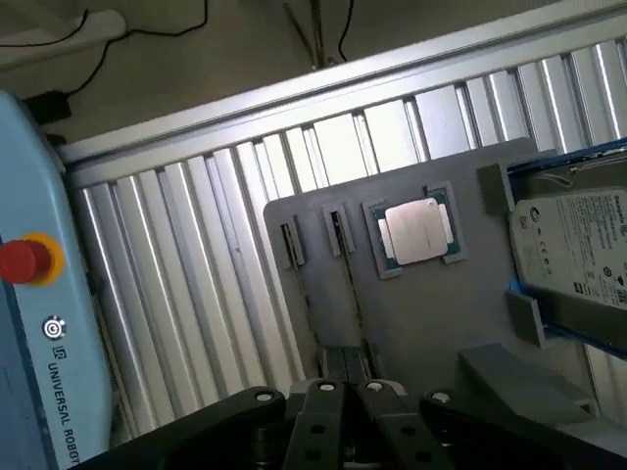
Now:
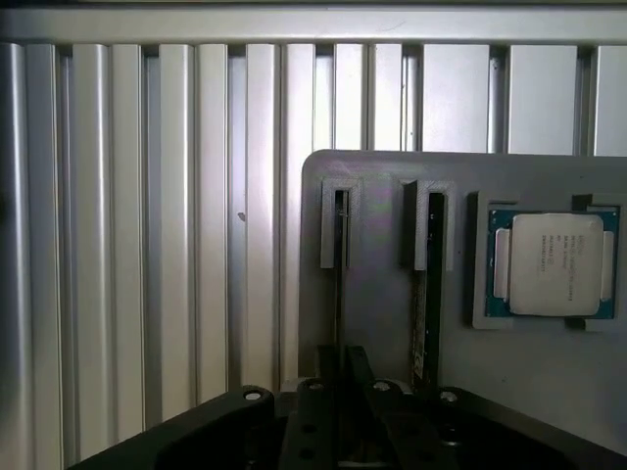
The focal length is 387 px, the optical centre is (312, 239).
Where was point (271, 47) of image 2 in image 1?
[227, 150]
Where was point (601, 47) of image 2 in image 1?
[416, 95]
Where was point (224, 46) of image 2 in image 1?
[201, 157]
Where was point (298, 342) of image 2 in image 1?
[289, 314]
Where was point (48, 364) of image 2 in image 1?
[151, 366]
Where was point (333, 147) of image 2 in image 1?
[278, 197]
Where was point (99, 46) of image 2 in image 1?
[131, 177]
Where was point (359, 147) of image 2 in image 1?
[292, 193]
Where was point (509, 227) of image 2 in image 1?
[384, 217]
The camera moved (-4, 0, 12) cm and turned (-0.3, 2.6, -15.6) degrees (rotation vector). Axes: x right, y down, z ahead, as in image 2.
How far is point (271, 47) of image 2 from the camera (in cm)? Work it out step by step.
Same point in image 1: (227, 150)
Lens distortion: small
Corrected for the turn = (227, 150) rotated by (0.3, -2.6, 15.6) degrees = (236, 125)
Parallax in y = 125 - 47 = 78 px
Pixels from centre = 125 - 239 = -114 px
Depth = (focal length · move down - pixels from centre · move ahead) / parallax = (387 · 0 - (-114) · 12) / 78 = (0 - (-1368)) / 78 = 1368 / 78 = 17.5 cm
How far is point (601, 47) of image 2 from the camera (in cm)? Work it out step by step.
Same point in image 1: (416, 95)
Lens distortion: small
Corrected for the turn = (416, 95) rotated by (0.3, -2.6, 15.6) degrees = (432, 125)
Parallax in x = 432 - 601 = -169 px
Pixels from centre = 432 - 312 = 120 px
Depth = (focal length · move right - pixels from centre · move ahead) / parallax = (387 · (-4) - 120 · 12) / (-169) = (-1548 - 1440) / (-169) = -2988 / (-169) = 17.7 cm
